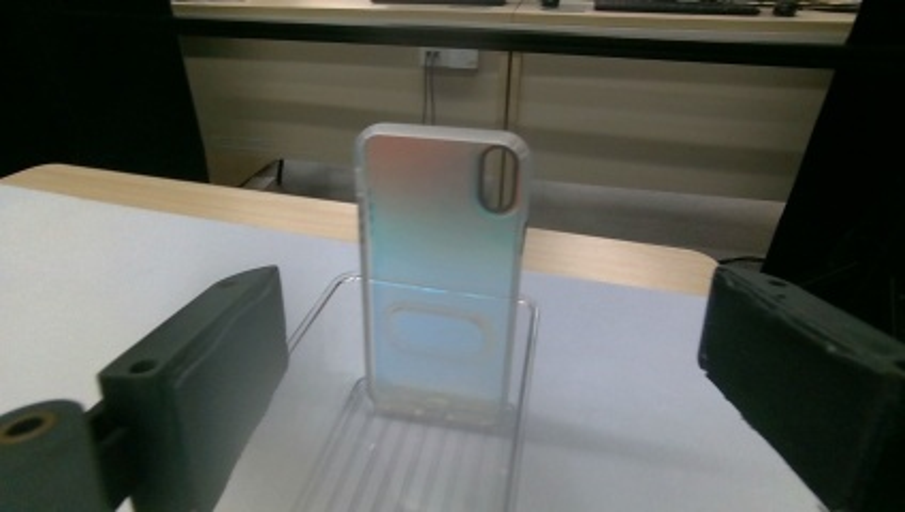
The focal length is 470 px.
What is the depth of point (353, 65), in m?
1.409
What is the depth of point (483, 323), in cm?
22.7
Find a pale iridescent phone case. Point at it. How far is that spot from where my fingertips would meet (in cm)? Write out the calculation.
Where the fingertips would meet: pixel (488, 282), depth: about 11.2 cm
Pale iridescent phone case: pixel (440, 176), depth: about 19.4 cm
Forward = object depth - fingertip depth = 19.4 - 11.2 = 8.2 cm
Right of the fingertips: about -1.3 cm
Down from the fingertips: about -4.0 cm
Distance = sqrt(forward^2 + right^2 + down^2) = sqrt(8.2^2 + (-1.3)^2 + (-4.0)^2) = 9.2 cm
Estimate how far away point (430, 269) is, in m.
0.218
